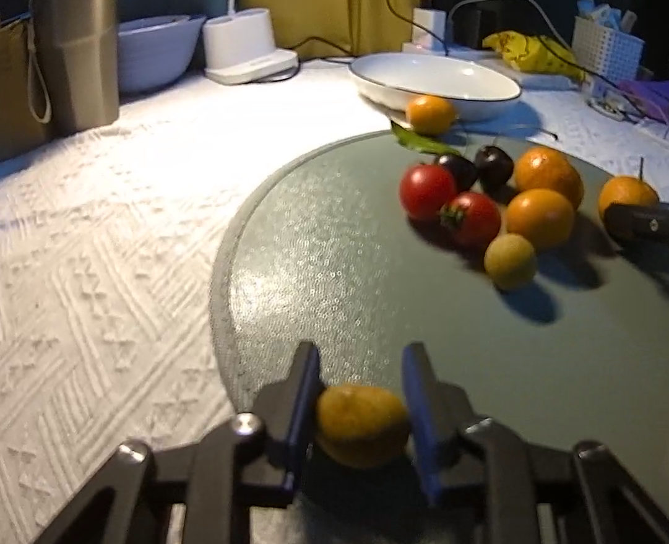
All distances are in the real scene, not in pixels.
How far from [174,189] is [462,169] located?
0.17 metres

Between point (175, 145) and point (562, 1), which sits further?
point (562, 1)

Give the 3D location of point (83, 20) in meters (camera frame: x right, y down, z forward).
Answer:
(-0.223, -0.213, 0.219)

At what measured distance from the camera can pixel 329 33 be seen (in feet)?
1.52

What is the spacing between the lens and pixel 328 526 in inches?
3.76

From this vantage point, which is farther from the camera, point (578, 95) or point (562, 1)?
point (562, 1)

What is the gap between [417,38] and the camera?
460 mm

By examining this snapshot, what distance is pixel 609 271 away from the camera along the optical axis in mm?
169

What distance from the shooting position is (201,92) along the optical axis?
14.43 inches

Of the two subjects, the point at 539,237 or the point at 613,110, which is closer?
the point at 539,237

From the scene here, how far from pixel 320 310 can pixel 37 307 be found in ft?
0.48

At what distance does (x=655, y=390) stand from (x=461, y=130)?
0.813 ft

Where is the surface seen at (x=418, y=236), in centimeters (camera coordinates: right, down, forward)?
(4.3, -1.8, 18.9)

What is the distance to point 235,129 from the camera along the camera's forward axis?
28.7 cm

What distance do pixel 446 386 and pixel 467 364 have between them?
0.04m

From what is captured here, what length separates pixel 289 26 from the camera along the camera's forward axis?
43.9 cm

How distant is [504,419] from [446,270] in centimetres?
7.6

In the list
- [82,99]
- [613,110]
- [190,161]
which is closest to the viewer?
[190,161]

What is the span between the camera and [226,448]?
0.234 ft

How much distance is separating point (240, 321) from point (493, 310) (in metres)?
0.11

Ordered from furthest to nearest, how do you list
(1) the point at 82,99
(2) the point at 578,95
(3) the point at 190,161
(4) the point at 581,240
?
(2) the point at 578,95, (1) the point at 82,99, (3) the point at 190,161, (4) the point at 581,240

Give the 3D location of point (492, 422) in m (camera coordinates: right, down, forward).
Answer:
(0.036, 0.035, 0.077)

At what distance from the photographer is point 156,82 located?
368 millimetres
